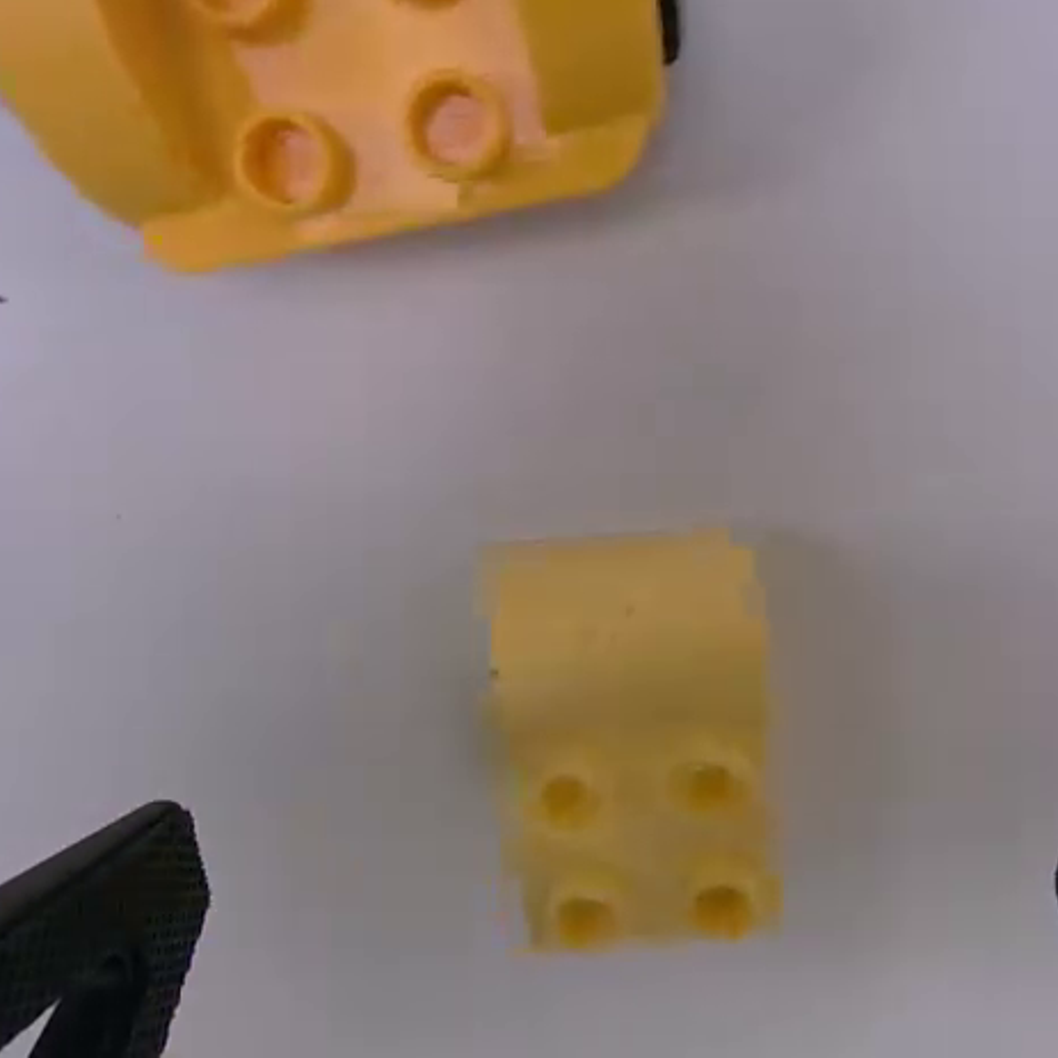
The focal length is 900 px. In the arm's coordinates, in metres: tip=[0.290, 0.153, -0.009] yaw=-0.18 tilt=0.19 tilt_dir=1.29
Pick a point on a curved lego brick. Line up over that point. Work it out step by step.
Curved lego brick: pixel (631, 613)
Where the gripper would land: (627, 801)
Gap right in the image ≈ 0.001 m
Gap up in the image ≈ 0.023 m
Image right, in the arm's axes = (cos(yaw), sin(yaw)) = (cos(-0.18), sin(-0.18)) = (0.984, -0.179)
Image up, in the arm's axes = (-sin(yaw), cos(yaw)) = (0.179, 0.984)
Move = gap right × image right + gap up × image up = 0.001 × (0.984, -0.179) + 0.023 × (0.179, 0.984) = (0.005, 0.022) m
Goal = tip + move = (0.290, 0.153) + (0.005, 0.022) = (0.295, 0.175) m
Length of the move = √(0.005² + 0.022²) = 0.023 m
Already lined up (within 0.02 m)? 0.023 ≥ 0.02, so no
